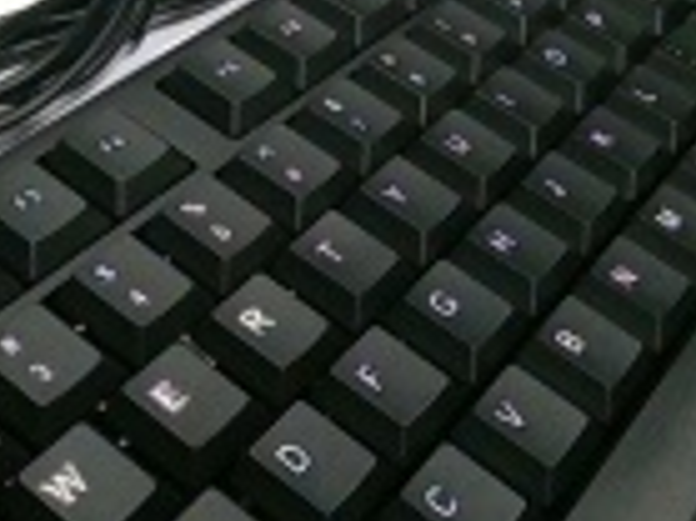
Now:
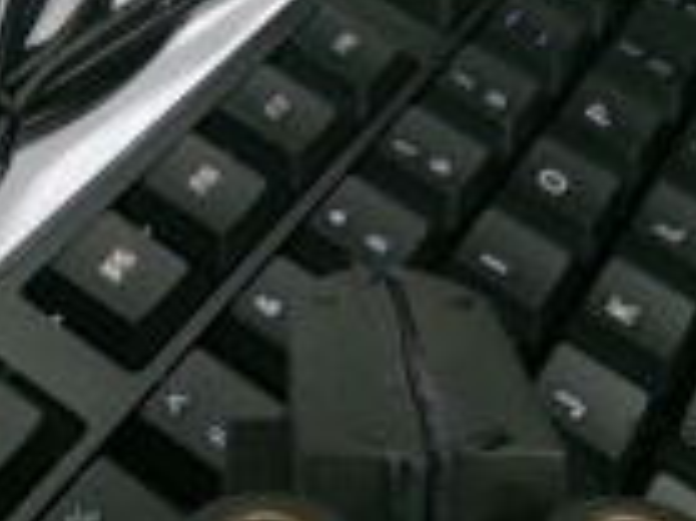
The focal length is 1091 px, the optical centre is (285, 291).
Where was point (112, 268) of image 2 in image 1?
[224, 72]
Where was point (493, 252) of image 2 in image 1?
[505, 94]
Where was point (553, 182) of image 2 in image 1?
[555, 58]
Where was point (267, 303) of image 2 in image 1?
[333, 103]
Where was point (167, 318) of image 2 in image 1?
[259, 107]
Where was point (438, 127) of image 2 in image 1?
[469, 15]
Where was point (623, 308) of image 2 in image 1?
[603, 136]
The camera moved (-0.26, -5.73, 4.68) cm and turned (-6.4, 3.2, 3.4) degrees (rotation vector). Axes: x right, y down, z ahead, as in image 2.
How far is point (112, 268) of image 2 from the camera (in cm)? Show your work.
Match in image 1: (224, 72)
Lens distortion: small
Corrected for the turn = (224, 72) rotated by (6.4, -3.2, -3.4) degrees = (143, -54)
Disparity in y = -54 - 268 = -322 px
Pixels from centre = -54 - 291 = -345 px
Depth = (focal length * move down - pixels from centre * move ahead) / disparity = (1091 * (-5.73) - (-345) * 4.68) / (-322) = (-6251.43 - (-1614.6)) / (-322) = -4636.83 / (-322) = 14.4 cm
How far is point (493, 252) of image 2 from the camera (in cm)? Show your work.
Match in image 1: (505, 94)
Lens distortion: small
Corrected for the turn = (505, 94) rotated by (6.4, -3.2, -3.4) degrees = (431, -44)
Disparity in y = -44 - 252 = -296 px
Pixels from centre = -44 - 291 = -335 px
Depth = (focal length * move down - pixels from centre * move ahead) / disparity = (1091 * (-5.73) - (-335) * 4.68) / (-296) = (-6251.43 - (-1567.8)) / (-296) = -4683.63 / (-296) = 15.8 cm
